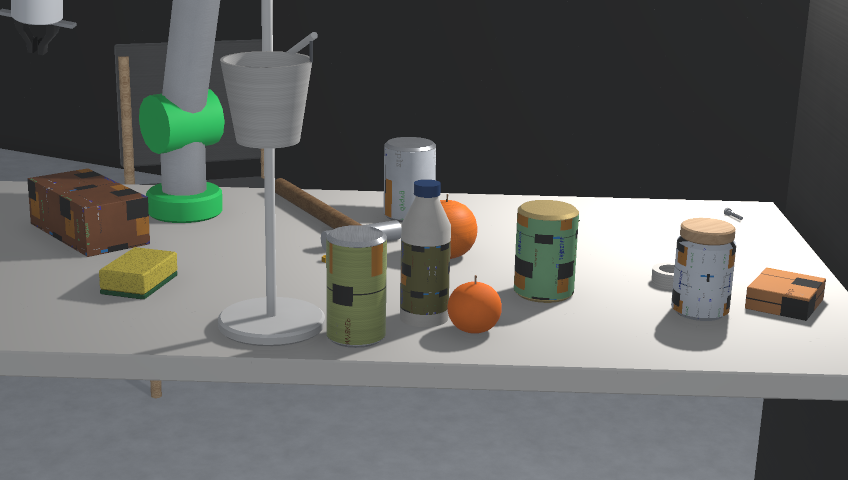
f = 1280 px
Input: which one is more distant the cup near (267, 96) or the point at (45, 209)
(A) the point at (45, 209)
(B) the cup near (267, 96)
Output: A
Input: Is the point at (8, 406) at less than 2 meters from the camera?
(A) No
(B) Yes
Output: A
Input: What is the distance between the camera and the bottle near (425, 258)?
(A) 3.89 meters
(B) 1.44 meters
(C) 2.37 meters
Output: B
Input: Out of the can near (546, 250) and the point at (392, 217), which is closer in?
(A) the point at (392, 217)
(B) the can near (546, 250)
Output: B
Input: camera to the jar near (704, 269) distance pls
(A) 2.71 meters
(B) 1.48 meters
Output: B
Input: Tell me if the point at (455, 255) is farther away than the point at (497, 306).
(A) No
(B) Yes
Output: B
